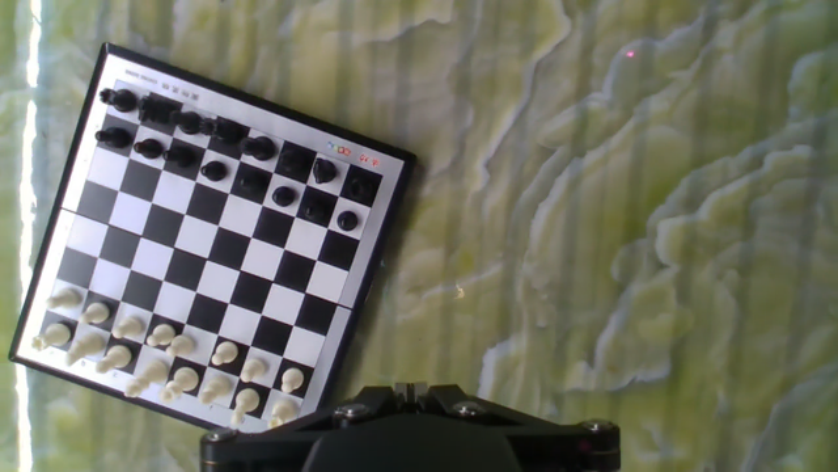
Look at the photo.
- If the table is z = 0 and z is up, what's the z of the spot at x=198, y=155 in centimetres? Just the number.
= 1.5
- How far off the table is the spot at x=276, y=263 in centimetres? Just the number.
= 1.5
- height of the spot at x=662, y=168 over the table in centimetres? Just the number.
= 0.0
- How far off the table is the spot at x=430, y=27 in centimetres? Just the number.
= 0.0
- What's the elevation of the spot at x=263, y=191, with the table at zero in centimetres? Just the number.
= 1.5
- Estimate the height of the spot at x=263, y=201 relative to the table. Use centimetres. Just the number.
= 1.5
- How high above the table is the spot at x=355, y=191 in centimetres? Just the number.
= 1.7
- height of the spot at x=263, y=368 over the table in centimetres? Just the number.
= 1.7
